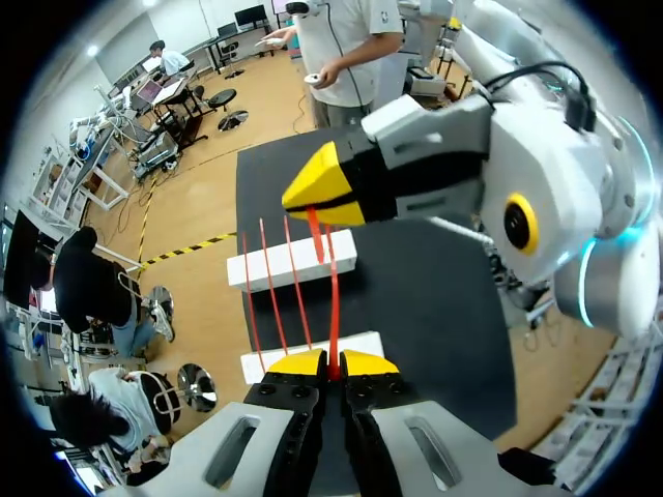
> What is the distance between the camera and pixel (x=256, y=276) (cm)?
43.1 cm
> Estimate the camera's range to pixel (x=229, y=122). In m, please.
1.849 m
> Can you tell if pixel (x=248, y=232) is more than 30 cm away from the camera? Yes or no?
yes
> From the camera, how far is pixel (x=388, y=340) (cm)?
48.4 cm
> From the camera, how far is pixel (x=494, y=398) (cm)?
39.8 cm
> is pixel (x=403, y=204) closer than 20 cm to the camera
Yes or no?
yes
